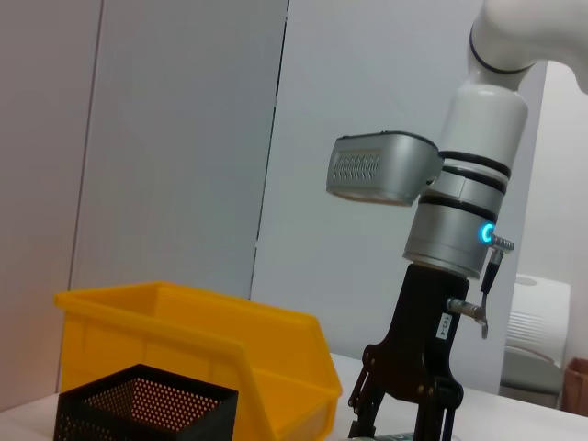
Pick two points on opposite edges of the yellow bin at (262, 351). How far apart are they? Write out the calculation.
True size ≈ 24.1 cm
Edges: (64, 328), (340, 394)
Size in pixels = √((340 − 64)² + (394 − 328)²) = 284 px
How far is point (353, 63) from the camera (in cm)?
88.3
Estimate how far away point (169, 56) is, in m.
0.65
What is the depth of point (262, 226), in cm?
93.4
